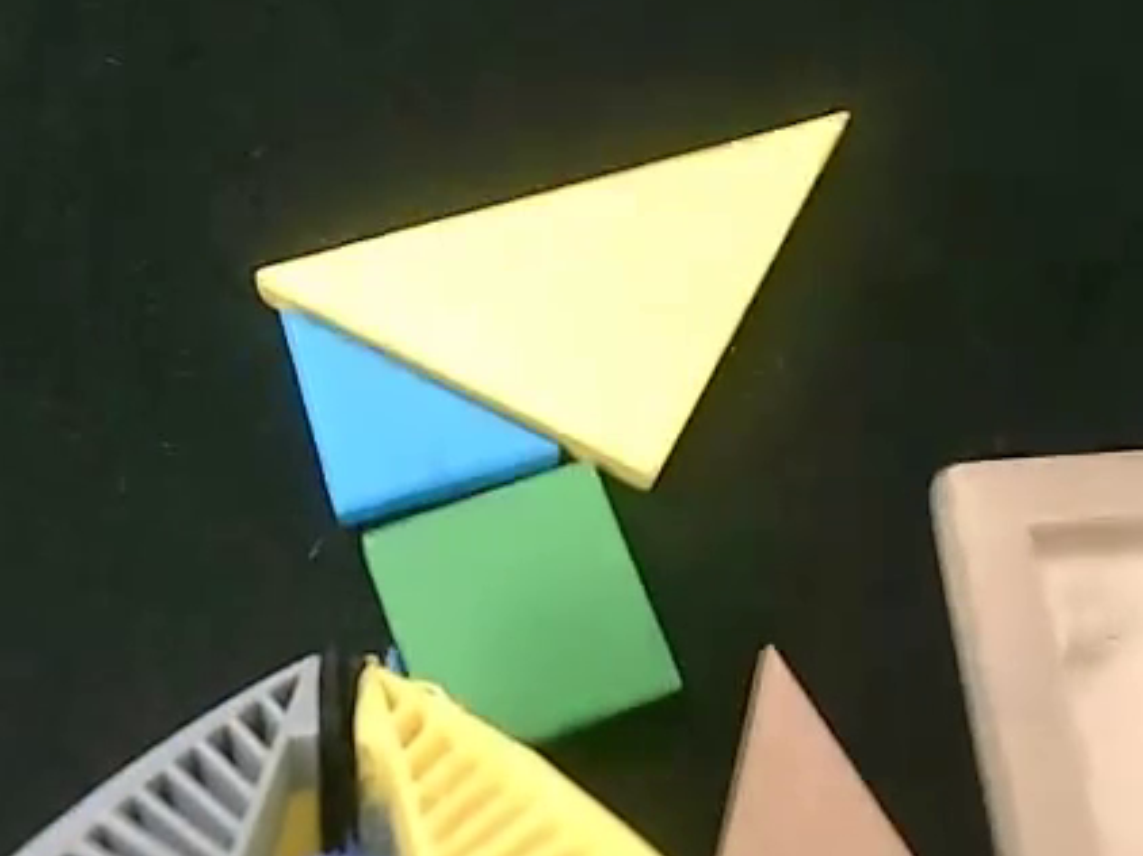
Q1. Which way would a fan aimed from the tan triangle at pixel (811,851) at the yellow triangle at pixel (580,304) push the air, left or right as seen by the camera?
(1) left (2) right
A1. (1) left

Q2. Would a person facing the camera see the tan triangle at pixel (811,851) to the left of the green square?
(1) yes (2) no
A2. (1) yes

